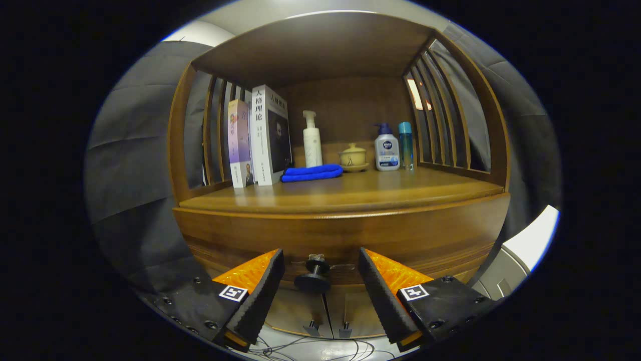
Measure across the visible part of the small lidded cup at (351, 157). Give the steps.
Physical size: about 6.9 cm
Edges: (340, 160), (366, 155)
Size in the image = sqrt((366 - 340)^2 + (160 - 155)^2) = 26 px
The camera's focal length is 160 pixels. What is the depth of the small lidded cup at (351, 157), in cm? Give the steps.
Distance from the camera = focal length * physical size / size in the image = 160 * 6.9 / 26 = 42.5 cm
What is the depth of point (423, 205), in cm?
14.8
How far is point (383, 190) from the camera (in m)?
0.208
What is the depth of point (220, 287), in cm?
6.2
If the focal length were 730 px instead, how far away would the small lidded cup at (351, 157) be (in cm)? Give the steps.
Distance from the camera = focal length * physical size / size in the image = 730 * 6.9 / 26 = 193.7 cm
